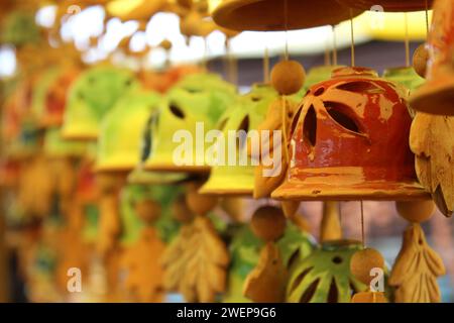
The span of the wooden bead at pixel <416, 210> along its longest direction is 1.0 inches.
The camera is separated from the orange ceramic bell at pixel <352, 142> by 32.3 inches.
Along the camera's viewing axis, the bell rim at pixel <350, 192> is 31.5 inches out.
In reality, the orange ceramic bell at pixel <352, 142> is 3.6 inches wide.
